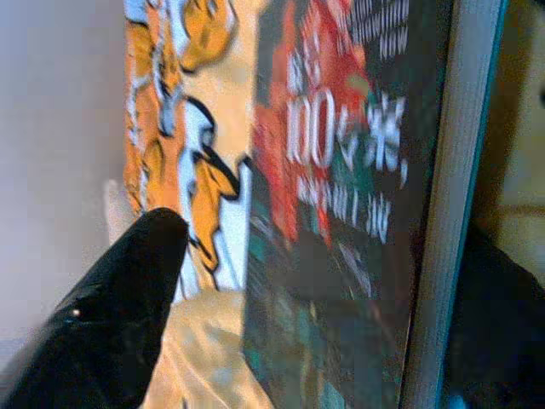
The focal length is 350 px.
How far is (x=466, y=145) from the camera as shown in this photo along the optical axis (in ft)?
0.22

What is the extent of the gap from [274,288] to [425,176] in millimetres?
104

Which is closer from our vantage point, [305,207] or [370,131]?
[370,131]

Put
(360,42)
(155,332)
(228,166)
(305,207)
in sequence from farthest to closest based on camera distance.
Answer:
(228,166) → (305,207) → (360,42) → (155,332)

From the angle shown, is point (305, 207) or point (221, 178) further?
point (221, 178)

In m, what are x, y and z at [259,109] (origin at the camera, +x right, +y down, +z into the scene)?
(-0.007, -0.049, 0.180)

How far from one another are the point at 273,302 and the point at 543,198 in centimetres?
11.6

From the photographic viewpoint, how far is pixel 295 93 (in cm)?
13.5

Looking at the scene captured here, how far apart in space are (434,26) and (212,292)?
242 mm

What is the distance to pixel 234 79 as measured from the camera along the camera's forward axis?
222mm

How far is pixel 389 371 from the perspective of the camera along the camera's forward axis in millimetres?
83

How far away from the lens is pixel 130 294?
0.07 meters

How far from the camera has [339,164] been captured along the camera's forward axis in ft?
0.34

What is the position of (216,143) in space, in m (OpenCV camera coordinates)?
(-0.041, -0.043, 0.252)

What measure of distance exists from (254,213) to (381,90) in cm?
12.3

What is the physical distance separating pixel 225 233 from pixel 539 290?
20.0cm

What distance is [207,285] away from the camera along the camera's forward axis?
0.936 ft

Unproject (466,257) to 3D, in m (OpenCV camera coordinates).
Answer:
(0.043, 0.012, 0.075)

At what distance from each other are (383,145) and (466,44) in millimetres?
25

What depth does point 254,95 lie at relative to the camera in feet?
0.63

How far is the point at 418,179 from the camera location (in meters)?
0.07

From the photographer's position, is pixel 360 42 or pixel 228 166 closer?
pixel 360 42

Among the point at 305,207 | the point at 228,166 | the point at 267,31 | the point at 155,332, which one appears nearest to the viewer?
the point at 155,332
